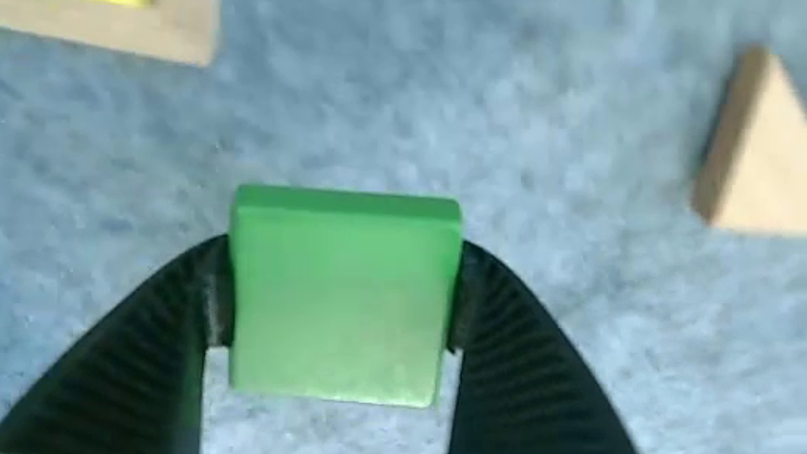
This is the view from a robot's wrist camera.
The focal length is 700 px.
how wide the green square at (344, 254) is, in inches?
1.5 in
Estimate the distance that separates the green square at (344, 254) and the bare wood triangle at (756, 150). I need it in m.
0.080 m
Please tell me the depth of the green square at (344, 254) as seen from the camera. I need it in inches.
4.3 in
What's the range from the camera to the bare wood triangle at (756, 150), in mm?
130 mm
